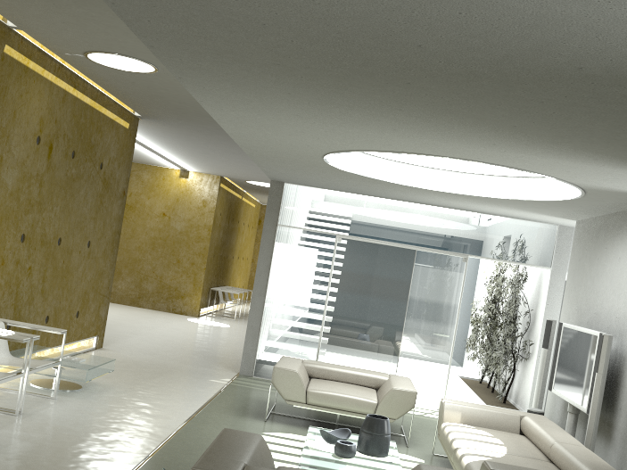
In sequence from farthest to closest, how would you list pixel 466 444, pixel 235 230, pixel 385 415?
pixel 235 230, pixel 385 415, pixel 466 444

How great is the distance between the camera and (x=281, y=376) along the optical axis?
7981mm

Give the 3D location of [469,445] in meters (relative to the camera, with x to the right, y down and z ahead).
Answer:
(1.27, 1.71, 6.42)

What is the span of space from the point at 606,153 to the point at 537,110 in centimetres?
117

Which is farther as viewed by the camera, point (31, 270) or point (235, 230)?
point (235, 230)

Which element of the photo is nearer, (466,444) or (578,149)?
(578,149)

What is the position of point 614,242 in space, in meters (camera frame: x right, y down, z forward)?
(3.08, 0.08, 8.21)

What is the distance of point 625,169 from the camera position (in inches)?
227

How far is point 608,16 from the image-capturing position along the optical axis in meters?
2.84

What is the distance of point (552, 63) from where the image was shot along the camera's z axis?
138 inches

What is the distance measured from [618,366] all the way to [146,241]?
12.7 meters

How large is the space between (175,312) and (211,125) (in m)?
8.16

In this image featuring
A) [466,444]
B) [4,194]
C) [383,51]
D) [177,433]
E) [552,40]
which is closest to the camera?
[552,40]

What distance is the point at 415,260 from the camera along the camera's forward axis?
10.7m

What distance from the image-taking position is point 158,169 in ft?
59.7

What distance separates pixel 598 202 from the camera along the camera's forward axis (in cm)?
782

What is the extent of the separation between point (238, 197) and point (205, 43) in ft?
56.4

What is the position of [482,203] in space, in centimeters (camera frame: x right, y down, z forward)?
(203, -37, 956)

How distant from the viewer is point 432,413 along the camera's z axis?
402 inches

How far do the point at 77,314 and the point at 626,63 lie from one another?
8.04m

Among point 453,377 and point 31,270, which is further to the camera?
point 453,377

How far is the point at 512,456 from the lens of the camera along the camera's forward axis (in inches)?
246

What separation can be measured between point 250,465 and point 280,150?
4.03m
